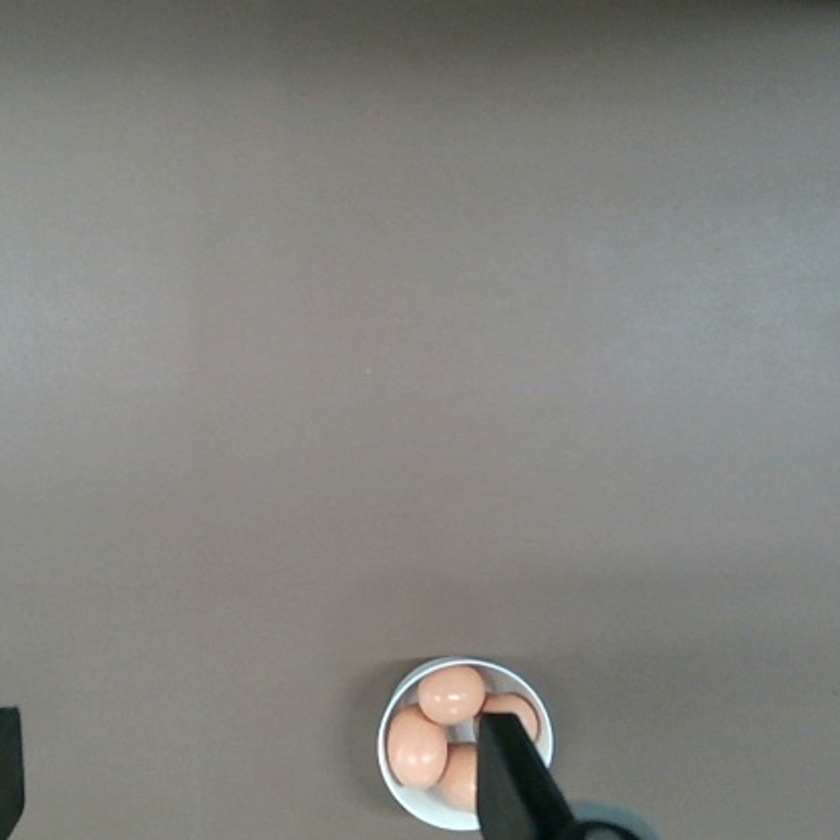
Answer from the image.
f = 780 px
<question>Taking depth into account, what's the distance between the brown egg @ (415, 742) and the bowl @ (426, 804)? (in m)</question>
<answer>0.044 meters</answer>
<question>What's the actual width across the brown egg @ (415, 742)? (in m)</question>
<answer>0.039 meters</answer>
